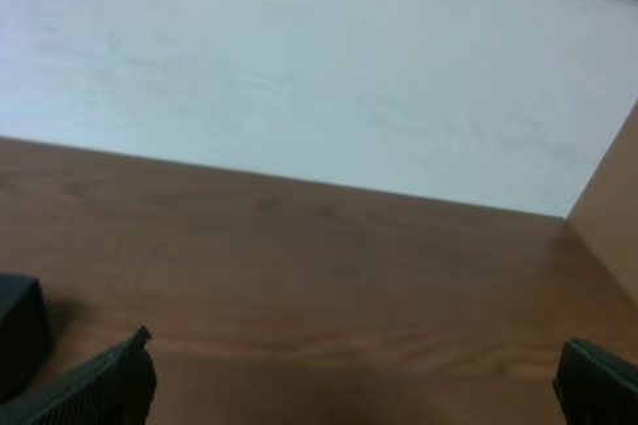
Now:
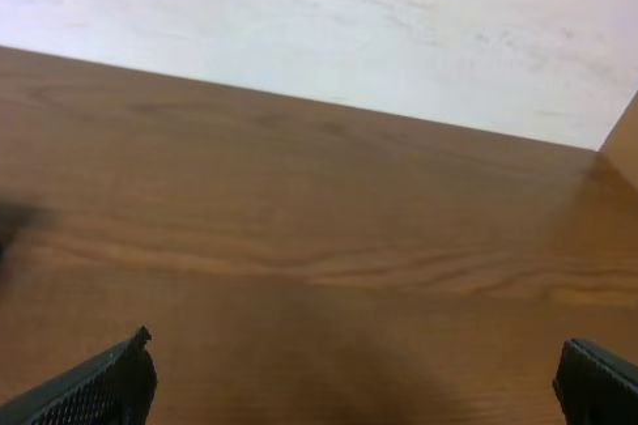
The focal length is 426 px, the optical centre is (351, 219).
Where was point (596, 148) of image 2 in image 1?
[564, 215]
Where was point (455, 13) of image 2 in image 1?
[431, 109]
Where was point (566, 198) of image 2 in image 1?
[531, 270]
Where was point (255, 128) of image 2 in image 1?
[257, 214]
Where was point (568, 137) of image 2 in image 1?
[538, 207]
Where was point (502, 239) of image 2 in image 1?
[467, 316]
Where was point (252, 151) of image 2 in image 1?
[254, 237]
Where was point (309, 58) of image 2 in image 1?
[304, 146]
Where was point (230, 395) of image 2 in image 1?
out of view
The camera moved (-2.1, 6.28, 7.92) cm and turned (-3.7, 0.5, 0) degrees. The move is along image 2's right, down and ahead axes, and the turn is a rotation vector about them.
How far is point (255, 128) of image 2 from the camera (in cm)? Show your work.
Same point in image 1: (257, 214)
Lens distortion: small
With the camera's turn undone = (257, 214) rotated by (3.7, -0.5, 0) degrees = (253, 186)
Disparity in y = 186 - 128 = 58 px
Pixels from centre = 186 - 219 = -33 px
Depth = (focal length * move down - pixels from centre * move ahead) / disparity = (426 * 6.28 - (-33) * 7.92) / 58 = (2675.28 - (-261.36)) / 58 = 2936.64 / 58 = 50.6 cm
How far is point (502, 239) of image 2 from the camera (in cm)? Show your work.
Same point in image 1: (467, 316)
Lens distortion: small
With the camera's turn undone = (467, 316) rotated by (3.7, -0.5, 0) degrees = (462, 287)
Disparity in y = 287 - 239 = 48 px
Pixels from centre = 287 - 219 = 68 px
Depth = (focal length * move down - pixels from centre * move ahead) / disparity = (426 * 6.28 - 68 * 7.92) / 48 = (2675.28 - 538.56) / 48 = 2136.72 / 48 = 44.5 cm
